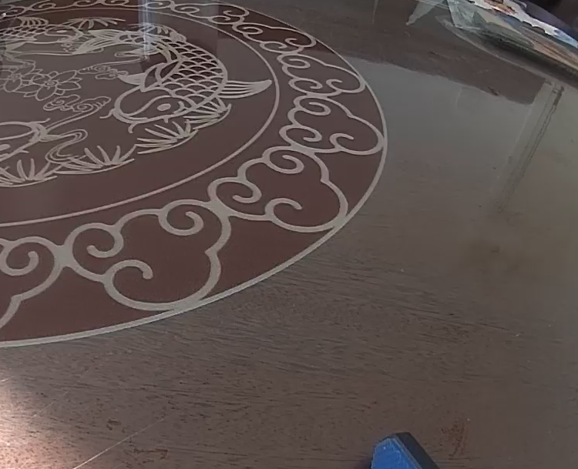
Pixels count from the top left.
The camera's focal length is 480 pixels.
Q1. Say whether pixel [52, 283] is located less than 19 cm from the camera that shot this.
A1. yes

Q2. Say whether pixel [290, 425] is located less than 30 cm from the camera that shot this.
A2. yes

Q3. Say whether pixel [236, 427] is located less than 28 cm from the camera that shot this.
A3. yes

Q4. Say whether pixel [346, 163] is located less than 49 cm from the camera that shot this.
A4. yes

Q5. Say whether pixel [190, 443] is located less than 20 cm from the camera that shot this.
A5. yes

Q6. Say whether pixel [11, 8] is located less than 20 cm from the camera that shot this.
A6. no

